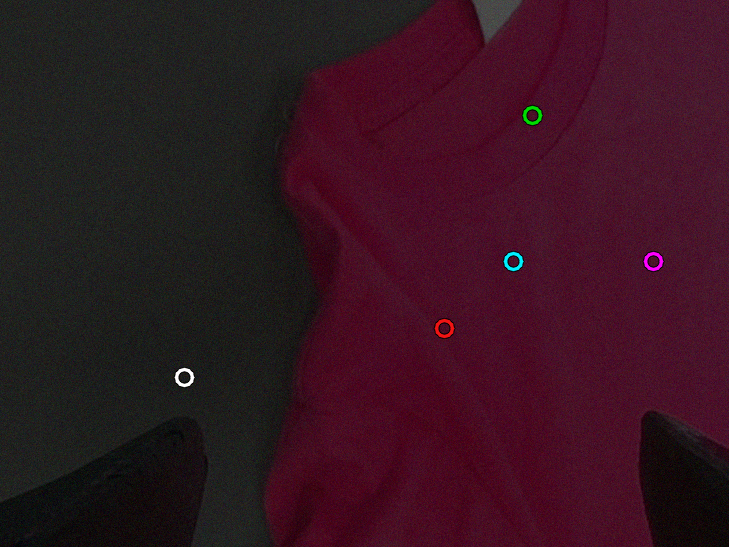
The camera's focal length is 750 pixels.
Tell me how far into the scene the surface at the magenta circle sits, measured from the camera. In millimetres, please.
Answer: approx. 308 millimetres
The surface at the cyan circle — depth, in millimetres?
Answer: approx. 290 millimetres
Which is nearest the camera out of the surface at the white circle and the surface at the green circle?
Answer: the surface at the white circle
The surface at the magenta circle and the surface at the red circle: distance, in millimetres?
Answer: approx. 100 millimetres
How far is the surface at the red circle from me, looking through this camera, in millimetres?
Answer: approx. 277 millimetres
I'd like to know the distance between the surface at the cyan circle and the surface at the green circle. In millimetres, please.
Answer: approx. 61 millimetres
